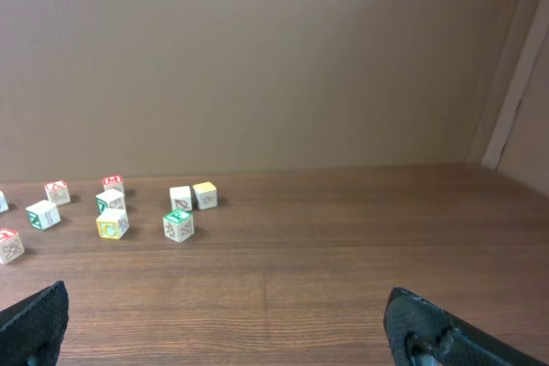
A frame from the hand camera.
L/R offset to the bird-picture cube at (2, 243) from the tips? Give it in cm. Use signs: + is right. -27.6
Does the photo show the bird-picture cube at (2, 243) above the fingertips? yes
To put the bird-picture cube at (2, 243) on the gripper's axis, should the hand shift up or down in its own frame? down
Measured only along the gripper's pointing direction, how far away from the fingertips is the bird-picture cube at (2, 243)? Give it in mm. 259
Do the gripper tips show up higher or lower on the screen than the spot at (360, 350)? higher
